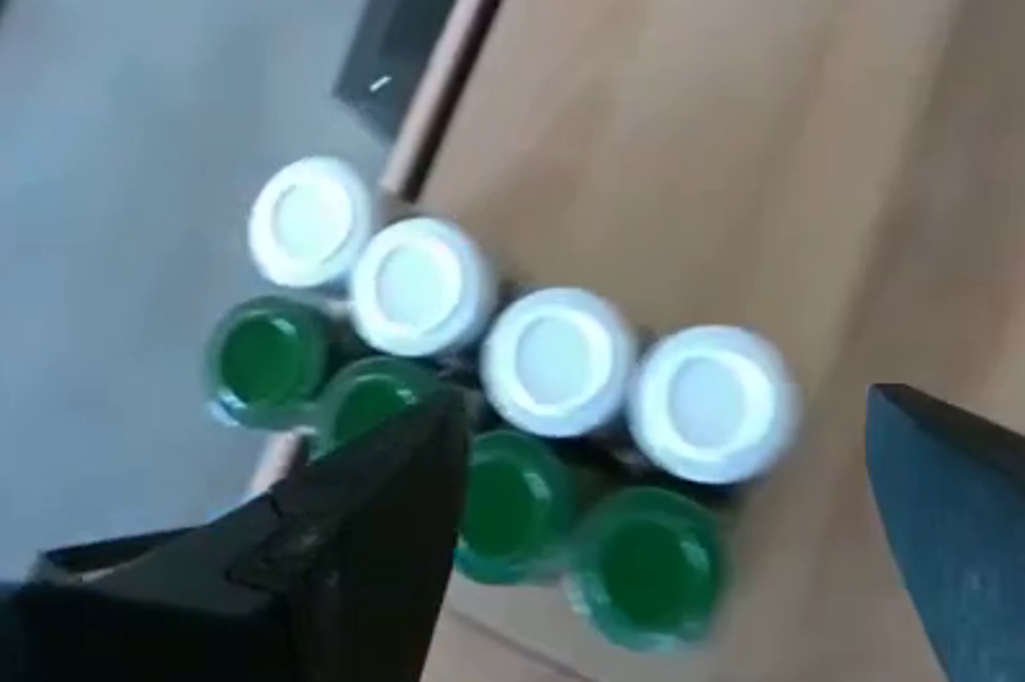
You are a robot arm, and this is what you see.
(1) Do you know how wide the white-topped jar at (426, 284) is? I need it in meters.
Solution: 0.047 meters
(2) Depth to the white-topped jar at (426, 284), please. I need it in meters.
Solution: 0.260 meters
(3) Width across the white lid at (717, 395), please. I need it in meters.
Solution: 0.047 meters
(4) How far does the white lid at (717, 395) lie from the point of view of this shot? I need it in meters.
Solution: 0.234 meters
